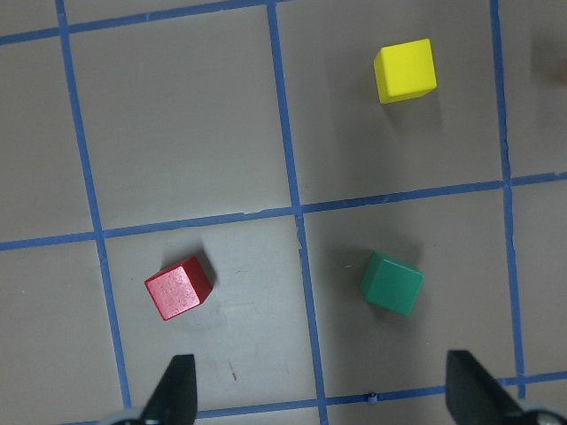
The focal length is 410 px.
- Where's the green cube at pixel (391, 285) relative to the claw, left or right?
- right
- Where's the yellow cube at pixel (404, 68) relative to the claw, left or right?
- right
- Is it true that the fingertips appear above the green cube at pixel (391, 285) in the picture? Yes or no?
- no
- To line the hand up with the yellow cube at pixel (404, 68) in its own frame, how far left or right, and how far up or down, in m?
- 0.105 metres to the right, 0.175 metres up
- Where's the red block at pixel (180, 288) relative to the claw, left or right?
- left
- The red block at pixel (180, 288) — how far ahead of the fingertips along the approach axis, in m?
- 0.279 metres
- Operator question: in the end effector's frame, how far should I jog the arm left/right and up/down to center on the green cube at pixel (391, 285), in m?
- 0.097 metres to the right, 0.049 metres down
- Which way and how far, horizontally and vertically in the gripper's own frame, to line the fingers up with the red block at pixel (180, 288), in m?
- 0.129 metres to the left, 0.055 metres down
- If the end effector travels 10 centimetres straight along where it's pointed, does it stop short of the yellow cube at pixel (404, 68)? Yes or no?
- yes
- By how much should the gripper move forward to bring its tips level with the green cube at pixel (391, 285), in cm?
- 27.2 centimetres
